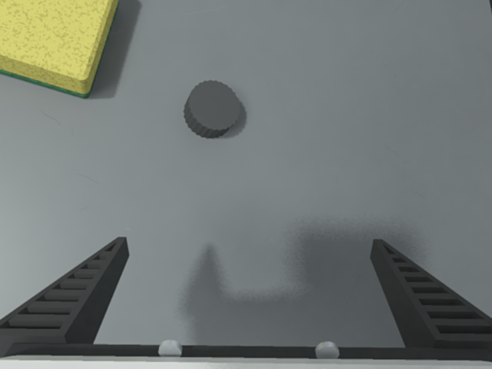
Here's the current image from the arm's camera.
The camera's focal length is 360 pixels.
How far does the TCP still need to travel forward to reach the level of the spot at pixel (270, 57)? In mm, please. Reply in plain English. Moving straight along its axis, the tool tip reaches the level of the spot at pixel (270, 57) after 182 mm.
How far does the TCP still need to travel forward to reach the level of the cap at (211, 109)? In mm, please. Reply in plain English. Moving straight along its axis, the tool tip reaches the level of the cap at (211, 109) after 120 mm.
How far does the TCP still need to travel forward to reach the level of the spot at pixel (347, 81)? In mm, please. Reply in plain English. Moving straight along its axis, the tool tip reaches the level of the spot at pixel (347, 81) after 197 mm.
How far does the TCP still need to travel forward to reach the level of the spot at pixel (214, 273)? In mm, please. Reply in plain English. Moving straight along its axis, the tool tip reaches the level of the spot at pixel (214, 273) after 72 mm.
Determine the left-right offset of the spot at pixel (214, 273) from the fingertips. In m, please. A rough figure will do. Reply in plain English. The left/right gap between the gripper fingers and the spot at pixel (214, 273) measures 0.02 m left.
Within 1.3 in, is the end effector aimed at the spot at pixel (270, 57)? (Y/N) N
